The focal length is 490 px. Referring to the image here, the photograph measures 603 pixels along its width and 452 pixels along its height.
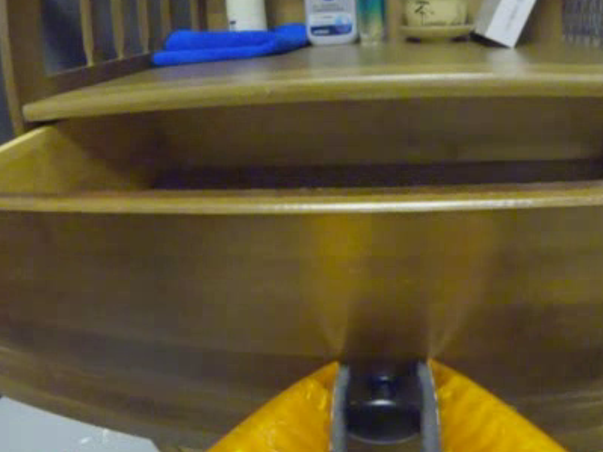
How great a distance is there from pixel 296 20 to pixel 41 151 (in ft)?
1.297

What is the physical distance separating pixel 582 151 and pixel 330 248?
34.8 centimetres

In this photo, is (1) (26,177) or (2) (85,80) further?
(2) (85,80)

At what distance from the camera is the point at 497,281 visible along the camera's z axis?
0.411ft

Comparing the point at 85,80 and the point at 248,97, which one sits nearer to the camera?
the point at 248,97

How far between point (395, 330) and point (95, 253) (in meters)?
0.096

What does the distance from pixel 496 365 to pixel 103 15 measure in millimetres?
447

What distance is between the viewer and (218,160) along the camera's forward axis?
43.8cm

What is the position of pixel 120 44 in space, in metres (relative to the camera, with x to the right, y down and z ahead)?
(-0.184, -0.193, 0.419)

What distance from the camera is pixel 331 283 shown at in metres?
0.134

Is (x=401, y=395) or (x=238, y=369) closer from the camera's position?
(x=401, y=395)

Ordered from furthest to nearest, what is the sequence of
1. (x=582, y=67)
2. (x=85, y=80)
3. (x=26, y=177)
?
1. (x=85, y=80)
2. (x=26, y=177)
3. (x=582, y=67)

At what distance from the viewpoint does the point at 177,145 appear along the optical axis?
43.7 centimetres

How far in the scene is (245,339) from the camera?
0.150m

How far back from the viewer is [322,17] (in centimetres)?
52.0

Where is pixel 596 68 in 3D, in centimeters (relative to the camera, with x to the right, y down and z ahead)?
(18.4, -11.2, 25.1)

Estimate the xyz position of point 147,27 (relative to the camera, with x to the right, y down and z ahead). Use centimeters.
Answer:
(-17.1, -23.0, 45.6)

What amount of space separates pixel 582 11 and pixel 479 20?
0.379 ft

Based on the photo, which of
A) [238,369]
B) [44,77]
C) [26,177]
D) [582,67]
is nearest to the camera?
[238,369]

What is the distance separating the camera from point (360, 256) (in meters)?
0.128

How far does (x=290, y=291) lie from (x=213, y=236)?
0.091 ft

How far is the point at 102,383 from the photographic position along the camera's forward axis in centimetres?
17.3

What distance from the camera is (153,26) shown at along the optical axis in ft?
1.537
